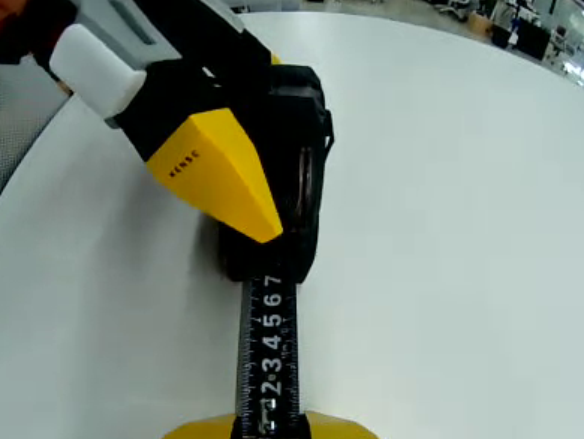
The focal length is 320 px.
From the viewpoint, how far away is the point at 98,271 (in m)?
0.157

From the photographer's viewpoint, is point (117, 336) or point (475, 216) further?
point (475, 216)

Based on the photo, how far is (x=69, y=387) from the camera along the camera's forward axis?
0.374 ft

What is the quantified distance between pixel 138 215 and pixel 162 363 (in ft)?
0.316

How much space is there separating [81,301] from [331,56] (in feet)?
1.137

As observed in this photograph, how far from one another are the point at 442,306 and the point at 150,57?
0.169 metres

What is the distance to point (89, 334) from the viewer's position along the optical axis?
133mm

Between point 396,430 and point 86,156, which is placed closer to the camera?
point 396,430

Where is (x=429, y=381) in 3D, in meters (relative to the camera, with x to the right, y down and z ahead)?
(0.067, 0.073, 0.126)

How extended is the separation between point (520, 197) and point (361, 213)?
0.478 ft

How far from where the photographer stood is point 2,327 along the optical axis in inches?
5.05

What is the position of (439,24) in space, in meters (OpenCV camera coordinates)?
(1.899, -2.525, 3.180)

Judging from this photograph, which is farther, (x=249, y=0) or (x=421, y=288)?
(x=249, y=0)

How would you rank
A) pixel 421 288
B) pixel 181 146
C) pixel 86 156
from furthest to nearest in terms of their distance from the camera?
pixel 86 156 > pixel 421 288 > pixel 181 146

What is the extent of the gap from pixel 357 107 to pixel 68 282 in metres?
0.256

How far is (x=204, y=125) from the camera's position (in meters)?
0.090

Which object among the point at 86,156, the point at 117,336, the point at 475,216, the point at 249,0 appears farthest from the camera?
the point at 249,0

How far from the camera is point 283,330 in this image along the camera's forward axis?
125 millimetres

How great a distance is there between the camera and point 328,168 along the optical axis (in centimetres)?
21.0

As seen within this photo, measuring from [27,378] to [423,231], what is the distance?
245 millimetres

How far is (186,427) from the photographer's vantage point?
3.06 inches

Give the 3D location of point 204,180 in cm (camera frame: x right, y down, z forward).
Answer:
(-2.7, -1.3, 9.7)

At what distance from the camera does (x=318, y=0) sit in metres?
3.414
